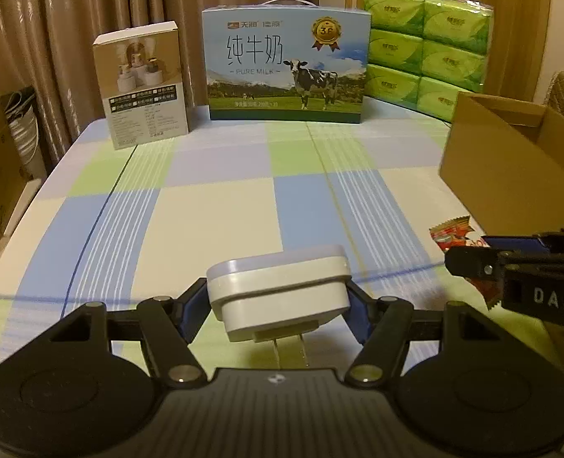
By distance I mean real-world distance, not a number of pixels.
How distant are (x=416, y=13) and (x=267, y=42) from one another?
29.9cm

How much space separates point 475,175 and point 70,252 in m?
0.470

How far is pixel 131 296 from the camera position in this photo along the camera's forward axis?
0.255 m

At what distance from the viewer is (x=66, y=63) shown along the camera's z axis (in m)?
0.988

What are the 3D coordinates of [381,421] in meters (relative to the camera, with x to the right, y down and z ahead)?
(0.018, 0.036, 0.048)

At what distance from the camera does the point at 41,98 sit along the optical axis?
101.2 cm

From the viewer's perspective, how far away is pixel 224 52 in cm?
43.8

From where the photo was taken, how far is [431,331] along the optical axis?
0.294 feet

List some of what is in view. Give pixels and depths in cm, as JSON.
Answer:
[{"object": "small product box", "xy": [142, 86], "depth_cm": 39.9}, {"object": "checked tablecloth", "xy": [217, 211], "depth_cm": 34.1}, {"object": "candy", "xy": [452, 231], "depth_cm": 18.6}, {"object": "blue milk carton case", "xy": [286, 65], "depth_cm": 45.2}, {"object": "white plug adapter", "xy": [277, 287], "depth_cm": 11.6}]

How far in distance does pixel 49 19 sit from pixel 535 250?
63.68 inches

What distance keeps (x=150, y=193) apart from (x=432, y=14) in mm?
566

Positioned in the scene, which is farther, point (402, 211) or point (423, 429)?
point (402, 211)

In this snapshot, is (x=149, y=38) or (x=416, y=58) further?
(x=416, y=58)

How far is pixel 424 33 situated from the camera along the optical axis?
1.504 feet

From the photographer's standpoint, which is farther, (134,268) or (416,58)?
(416,58)

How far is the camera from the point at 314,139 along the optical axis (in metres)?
0.467

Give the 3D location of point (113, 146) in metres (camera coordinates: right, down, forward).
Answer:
(-0.284, -0.135, 0.455)

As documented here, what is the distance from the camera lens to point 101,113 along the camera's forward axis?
1.222 meters
